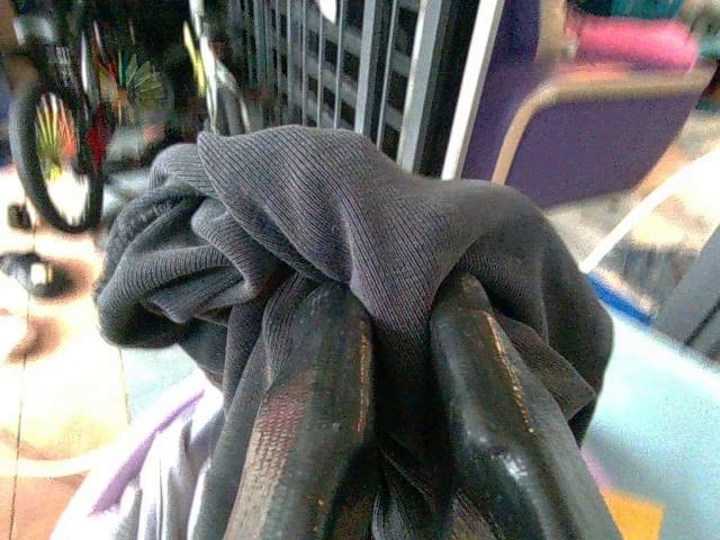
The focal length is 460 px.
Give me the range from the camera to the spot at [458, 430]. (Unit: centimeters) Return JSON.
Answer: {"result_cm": 6.0}
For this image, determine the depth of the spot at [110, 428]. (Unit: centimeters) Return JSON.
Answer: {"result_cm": 81.8}
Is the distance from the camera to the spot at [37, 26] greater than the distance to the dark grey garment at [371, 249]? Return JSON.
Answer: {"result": true}
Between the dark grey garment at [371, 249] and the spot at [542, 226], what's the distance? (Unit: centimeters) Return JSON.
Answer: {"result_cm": 5.8}
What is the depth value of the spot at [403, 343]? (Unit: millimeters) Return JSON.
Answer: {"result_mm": 75}
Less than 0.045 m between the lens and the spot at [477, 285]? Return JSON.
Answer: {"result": false}
